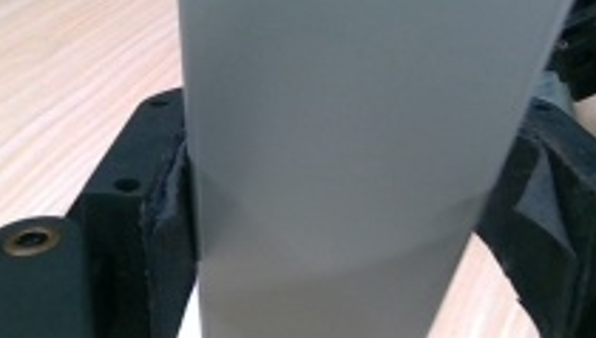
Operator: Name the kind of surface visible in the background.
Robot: A light wood-grain surface
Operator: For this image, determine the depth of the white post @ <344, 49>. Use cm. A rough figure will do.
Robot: Close to 7 cm.
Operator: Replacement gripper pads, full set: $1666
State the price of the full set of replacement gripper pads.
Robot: The full set of replacement gripper pads costs $1666.
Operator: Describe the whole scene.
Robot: A plain grey object with straight edges fills the middle of the view and narrows towards the bottom. Dark gripper jaws with worn-looking padding are on either side of it. Behind them is a pale surface with a wood grain.
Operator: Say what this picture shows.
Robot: A smooth grey, flat-faced object sits between the two dark jaws of a gripper, above a light wood-grain surface.
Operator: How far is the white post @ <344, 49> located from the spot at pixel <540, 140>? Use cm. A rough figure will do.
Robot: Close to 4 cm.
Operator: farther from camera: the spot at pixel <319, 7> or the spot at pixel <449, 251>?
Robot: The spot at pixel <449, 251> is the more distant one.
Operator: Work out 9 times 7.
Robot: 63
